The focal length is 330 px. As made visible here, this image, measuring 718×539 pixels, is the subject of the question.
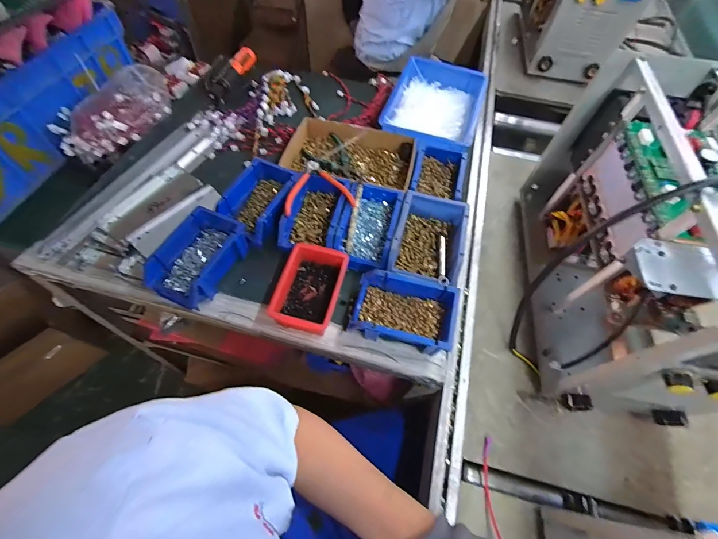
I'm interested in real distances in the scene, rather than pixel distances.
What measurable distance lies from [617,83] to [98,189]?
0.958 meters

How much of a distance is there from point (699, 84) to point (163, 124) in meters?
1.021

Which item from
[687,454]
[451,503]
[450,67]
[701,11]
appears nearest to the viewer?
[451,503]

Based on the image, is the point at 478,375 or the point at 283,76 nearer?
the point at 478,375

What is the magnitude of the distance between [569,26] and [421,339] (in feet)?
3.138

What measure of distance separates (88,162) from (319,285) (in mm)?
633

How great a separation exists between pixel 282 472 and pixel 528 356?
450mm

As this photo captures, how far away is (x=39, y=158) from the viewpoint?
0.737 meters

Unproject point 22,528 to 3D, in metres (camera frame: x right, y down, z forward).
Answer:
(-0.165, 0.127, 0.160)

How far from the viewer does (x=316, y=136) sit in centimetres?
74.0

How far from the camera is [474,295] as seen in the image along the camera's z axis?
0.632 metres

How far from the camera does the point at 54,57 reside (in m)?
0.710

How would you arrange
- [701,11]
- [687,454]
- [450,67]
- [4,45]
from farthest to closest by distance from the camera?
[701,11] → [450,67] → [4,45] → [687,454]

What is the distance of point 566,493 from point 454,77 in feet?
3.018

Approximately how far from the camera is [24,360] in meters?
1.017

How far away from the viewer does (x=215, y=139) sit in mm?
757

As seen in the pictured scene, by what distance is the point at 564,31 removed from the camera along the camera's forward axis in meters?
0.877

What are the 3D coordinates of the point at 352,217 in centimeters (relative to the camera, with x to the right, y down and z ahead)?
(-1.1, -9.7, 60.9)

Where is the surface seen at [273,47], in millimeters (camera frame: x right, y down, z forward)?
(-459, -1184, 1746)

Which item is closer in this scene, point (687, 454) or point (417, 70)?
point (687, 454)

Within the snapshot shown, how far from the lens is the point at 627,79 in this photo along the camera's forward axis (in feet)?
1.677

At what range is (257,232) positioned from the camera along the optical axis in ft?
1.934
